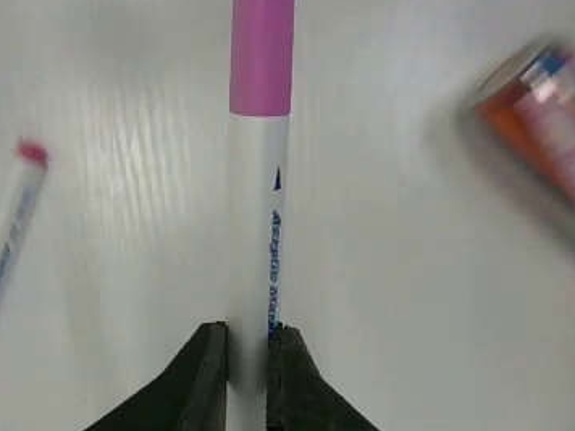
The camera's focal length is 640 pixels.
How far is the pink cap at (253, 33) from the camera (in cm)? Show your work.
True span ≈ 1.2 cm
Endpoints: (231, 33), (293, 35)
Apparent span = √((293 − 231)² + (35 − 33)²) = 62 px
Depth = focal length × true span / apparent span = 640 × 1.2 / 62 = 12.4 cm
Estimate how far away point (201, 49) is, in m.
0.253
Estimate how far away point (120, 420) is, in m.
0.090
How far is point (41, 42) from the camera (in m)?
0.244
